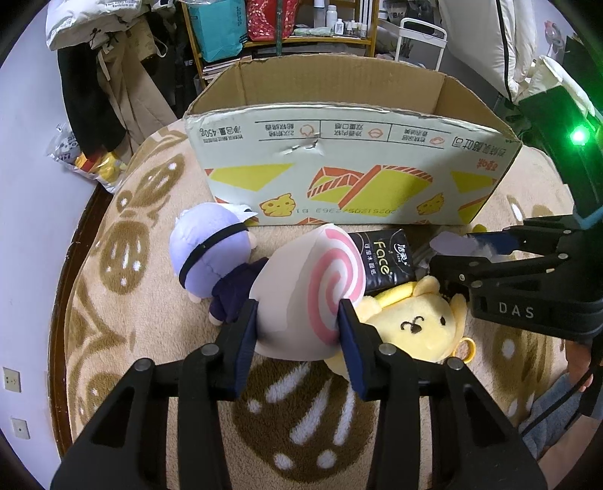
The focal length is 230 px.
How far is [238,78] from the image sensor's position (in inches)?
7.54

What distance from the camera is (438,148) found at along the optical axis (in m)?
0.120

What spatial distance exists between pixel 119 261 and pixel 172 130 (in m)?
0.247

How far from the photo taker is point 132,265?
0.665 feet

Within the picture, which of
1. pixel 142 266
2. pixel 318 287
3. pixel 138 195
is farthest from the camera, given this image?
pixel 138 195

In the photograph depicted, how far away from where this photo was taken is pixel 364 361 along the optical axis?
71 mm

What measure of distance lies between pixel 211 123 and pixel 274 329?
11.2 cm

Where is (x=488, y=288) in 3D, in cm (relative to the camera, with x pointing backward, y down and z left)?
(-8.3, 2.1, -9.2)

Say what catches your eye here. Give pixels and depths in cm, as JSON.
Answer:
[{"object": "lilac-haired doll", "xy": [207, 253], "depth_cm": 14.0}, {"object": "beige patterned rug", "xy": [136, 302], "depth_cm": 18.2}, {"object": "pink swirl", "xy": [313, 287], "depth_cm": 10.3}, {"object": "open cardboard box", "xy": [354, 181], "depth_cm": 15.2}, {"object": "yellow dog plush", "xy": [411, 328], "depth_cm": 12.3}]

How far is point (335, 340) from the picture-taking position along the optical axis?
3.89 inches

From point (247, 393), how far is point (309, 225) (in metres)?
0.145

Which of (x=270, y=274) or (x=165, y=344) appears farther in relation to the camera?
(x=165, y=344)

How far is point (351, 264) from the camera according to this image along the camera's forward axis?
0.131 m

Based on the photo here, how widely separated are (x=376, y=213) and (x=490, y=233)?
103 mm

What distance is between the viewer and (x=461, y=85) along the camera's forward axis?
0.154 meters

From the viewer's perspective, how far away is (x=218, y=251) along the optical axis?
143 millimetres

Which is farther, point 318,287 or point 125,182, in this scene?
point 125,182

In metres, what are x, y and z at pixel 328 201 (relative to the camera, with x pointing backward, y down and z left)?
(-0.172, -0.033, -0.023)
